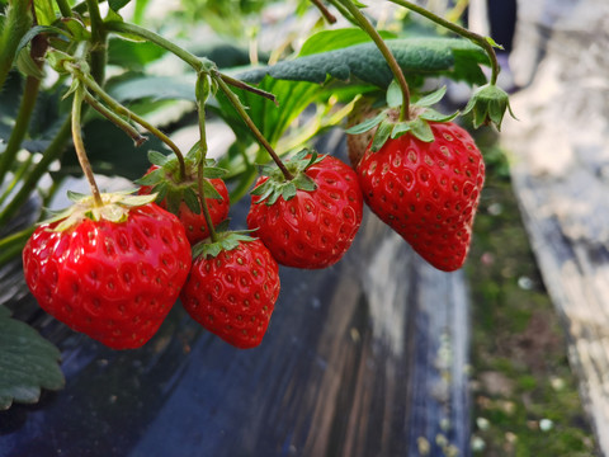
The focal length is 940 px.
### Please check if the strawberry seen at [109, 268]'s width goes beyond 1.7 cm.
Yes.

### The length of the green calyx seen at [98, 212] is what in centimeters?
I make the green calyx seen at [98, 212] about 2.7 cm.

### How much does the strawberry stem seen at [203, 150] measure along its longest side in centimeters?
That's around 3.8 cm.

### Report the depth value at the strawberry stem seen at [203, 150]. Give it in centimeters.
Depth: 22.2 cm.

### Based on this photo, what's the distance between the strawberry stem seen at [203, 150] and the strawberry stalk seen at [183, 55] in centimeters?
I get 2.3 cm.

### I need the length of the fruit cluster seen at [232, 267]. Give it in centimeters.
Around 11.9 cm long.

